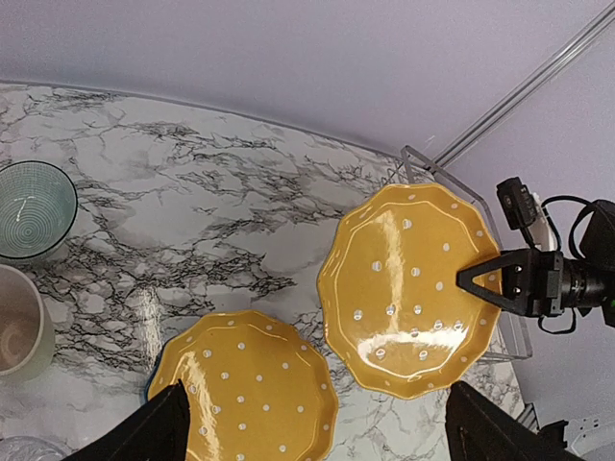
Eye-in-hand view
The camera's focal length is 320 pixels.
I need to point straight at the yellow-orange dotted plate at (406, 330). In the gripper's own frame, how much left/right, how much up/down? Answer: Right: 8.2 centimeters, then down: 10.4 centimeters.
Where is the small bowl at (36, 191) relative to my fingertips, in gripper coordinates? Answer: Left: 30.3 centimeters, then up: 2.3 centimeters, then forward: 19.6 centimeters.
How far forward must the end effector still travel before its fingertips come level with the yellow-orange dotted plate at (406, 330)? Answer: 15.2 centimeters.
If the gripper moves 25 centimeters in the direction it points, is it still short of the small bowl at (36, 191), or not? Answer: No.
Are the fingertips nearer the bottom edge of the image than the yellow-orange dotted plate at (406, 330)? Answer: Yes.
